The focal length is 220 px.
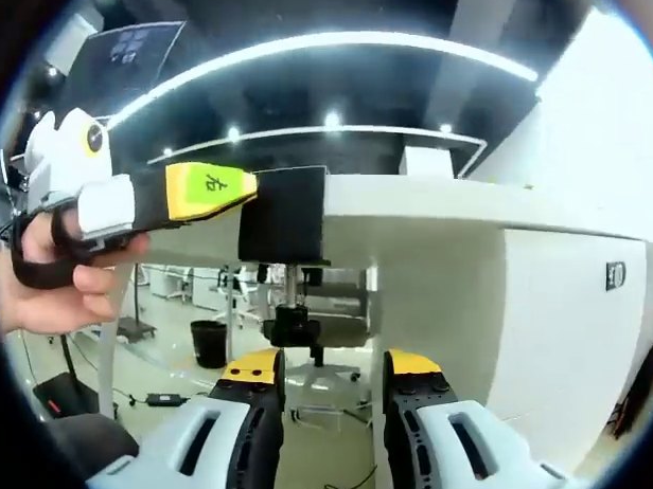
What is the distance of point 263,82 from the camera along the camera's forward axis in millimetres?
2236

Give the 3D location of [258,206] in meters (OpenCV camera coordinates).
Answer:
(-0.038, -0.021, 0.120)

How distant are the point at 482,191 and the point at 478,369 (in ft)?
0.416

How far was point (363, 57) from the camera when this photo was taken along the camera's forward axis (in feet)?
6.057

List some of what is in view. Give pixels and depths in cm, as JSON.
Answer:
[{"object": "black knob", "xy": [290, 325], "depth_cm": 12.9}, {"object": "black fixture", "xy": [281, 214], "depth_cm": 11.7}]

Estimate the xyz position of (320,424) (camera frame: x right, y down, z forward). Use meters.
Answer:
(-0.036, 0.774, 0.728)

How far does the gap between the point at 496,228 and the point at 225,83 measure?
3260 millimetres

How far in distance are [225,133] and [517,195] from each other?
4.093 meters

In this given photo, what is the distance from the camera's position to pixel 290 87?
7.751ft

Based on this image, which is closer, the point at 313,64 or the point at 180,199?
the point at 180,199

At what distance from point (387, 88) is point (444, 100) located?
0.806m

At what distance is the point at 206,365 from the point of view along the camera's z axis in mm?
1127

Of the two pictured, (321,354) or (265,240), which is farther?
(321,354)

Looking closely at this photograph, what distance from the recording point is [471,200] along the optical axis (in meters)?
0.106

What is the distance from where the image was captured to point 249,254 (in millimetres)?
118

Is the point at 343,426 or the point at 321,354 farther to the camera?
the point at 321,354

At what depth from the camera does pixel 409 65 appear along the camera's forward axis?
182.4cm

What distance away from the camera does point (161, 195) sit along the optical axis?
0.081 m
